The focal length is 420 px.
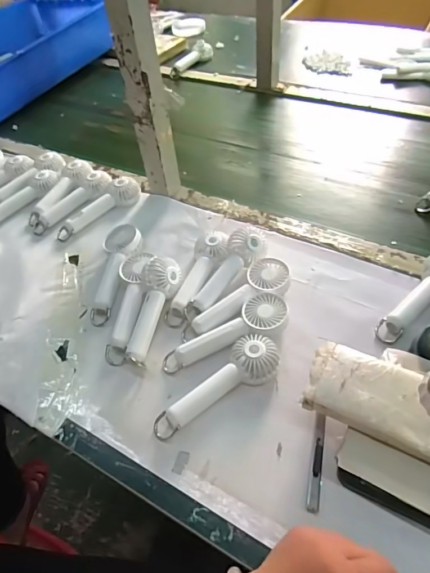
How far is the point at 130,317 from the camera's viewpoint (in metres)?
0.540

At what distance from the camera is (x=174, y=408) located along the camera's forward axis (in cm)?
46.0

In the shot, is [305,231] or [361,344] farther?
[305,231]

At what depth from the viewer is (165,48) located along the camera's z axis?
1.179 metres

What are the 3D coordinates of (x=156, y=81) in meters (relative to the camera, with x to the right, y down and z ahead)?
(-0.085, -0.295, 0.607)

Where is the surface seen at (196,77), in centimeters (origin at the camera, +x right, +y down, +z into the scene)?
(-4.7, -53.8, 108.7)

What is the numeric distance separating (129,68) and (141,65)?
0.057 feet

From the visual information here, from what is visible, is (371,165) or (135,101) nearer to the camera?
(135,101)

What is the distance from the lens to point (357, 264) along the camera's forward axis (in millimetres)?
596

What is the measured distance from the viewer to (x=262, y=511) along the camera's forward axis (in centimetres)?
40.3

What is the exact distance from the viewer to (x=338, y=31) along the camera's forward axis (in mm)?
1156

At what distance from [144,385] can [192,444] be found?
0.094m

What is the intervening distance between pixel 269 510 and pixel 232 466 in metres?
0.054

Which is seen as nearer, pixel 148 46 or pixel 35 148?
pixel 148 46

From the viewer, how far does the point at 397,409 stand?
40.0 cm

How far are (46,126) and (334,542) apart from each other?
99.3 centimetres

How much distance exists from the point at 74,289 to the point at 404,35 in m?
1.042

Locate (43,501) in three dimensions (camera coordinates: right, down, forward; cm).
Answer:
(-44.9, 56.2, 110.1)

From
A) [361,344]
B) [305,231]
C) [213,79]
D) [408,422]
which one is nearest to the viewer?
[408,422]

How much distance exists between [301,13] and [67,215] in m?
1.325

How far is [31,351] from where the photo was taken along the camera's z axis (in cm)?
54.5

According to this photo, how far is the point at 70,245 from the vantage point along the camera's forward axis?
67.7 cm

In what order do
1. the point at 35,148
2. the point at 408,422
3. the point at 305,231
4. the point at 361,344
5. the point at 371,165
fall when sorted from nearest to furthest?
1. the point at 408,422
2. the point at 361,344
3. the point at 305,231
4. the point at 371,165
5. the point at 35,148
